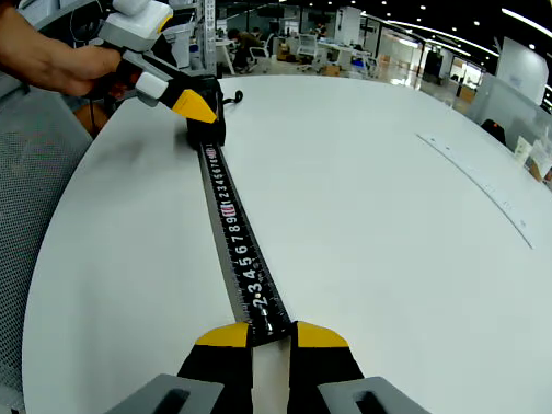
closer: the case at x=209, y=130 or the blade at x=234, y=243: The blade
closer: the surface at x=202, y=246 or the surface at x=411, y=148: The surface at x=202, y=246
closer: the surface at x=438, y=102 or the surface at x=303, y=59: The surface at x=438, y=102
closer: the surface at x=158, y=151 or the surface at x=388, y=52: The surface at x=158, y=151
